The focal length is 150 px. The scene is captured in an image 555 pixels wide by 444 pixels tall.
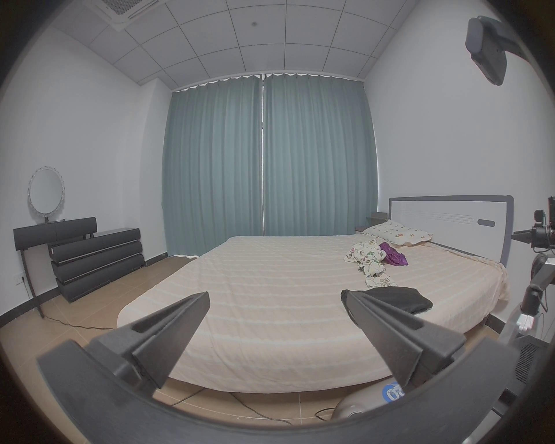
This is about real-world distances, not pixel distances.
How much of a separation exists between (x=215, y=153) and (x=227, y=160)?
220mm

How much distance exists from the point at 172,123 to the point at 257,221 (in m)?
2.151

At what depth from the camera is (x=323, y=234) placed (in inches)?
80.45

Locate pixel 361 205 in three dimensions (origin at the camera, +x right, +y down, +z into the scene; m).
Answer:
(1.242, -0.247, 2.005)

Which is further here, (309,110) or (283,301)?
(309,110)

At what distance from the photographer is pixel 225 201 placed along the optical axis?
79.86 inches

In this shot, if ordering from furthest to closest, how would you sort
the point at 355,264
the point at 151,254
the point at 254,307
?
the point at 151,254
the point at 355,264
the point at 254,307

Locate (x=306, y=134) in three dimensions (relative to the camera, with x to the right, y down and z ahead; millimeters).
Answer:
(420, -1219, 1883)

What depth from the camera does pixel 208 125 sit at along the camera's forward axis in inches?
74.09

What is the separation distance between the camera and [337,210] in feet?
6.590

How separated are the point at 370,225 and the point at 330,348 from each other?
2.121 meters

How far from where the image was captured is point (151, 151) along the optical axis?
168.8 centimetres

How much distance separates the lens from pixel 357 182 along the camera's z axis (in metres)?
1.958

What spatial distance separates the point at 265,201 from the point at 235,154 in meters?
0.784

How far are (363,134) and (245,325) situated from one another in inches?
101.70

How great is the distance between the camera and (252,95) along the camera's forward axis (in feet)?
5.944

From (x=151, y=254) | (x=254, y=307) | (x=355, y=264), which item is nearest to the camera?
(x=254, y=307)

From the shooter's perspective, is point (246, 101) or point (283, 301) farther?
point (246, 101)

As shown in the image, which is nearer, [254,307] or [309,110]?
[254,307]

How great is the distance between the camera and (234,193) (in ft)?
6.602

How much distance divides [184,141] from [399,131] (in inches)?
115.98

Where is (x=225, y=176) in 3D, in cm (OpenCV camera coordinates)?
(-70.9, -63.1, 198.4)

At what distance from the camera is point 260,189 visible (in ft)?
6.544
